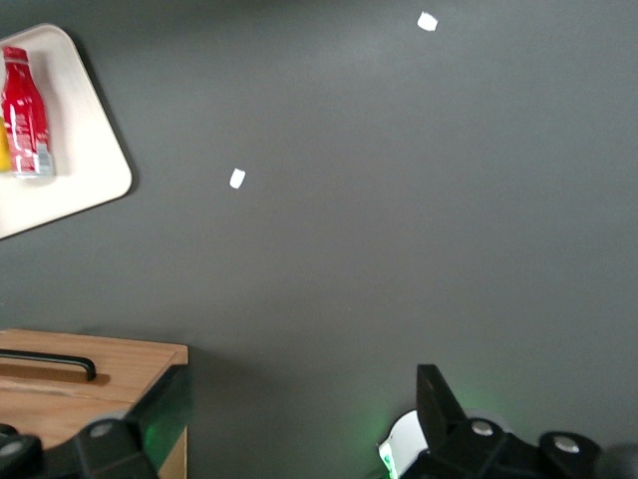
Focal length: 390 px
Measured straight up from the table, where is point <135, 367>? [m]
0.099
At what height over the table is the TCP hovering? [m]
0.484
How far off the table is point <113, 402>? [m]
0.184
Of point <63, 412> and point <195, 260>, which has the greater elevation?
point <63, 412>
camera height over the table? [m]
0.624
